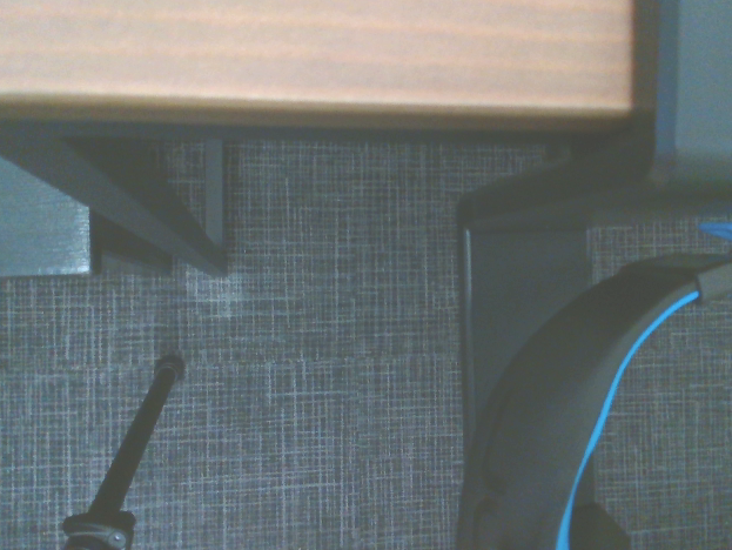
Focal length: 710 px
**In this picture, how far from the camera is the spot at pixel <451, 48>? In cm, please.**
11.0

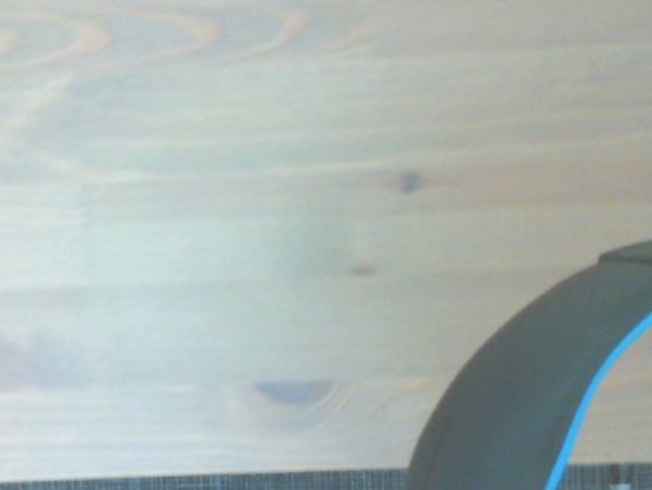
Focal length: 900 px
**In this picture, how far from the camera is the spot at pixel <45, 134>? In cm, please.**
37.3

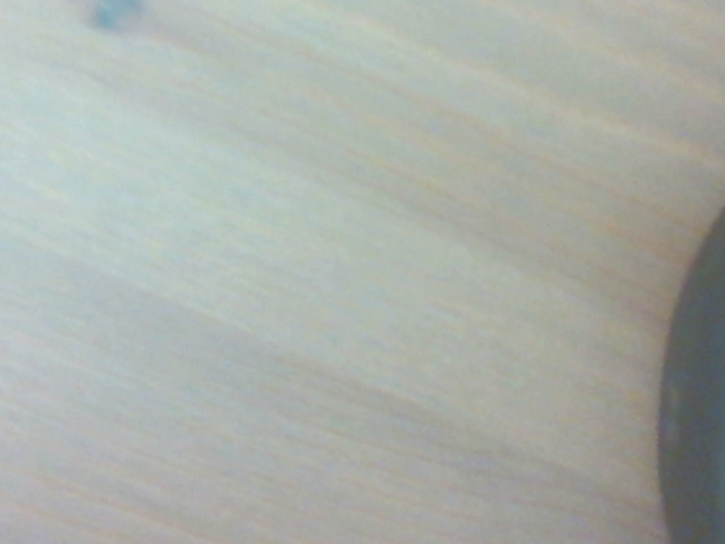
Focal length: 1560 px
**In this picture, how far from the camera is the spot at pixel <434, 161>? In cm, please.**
24.2

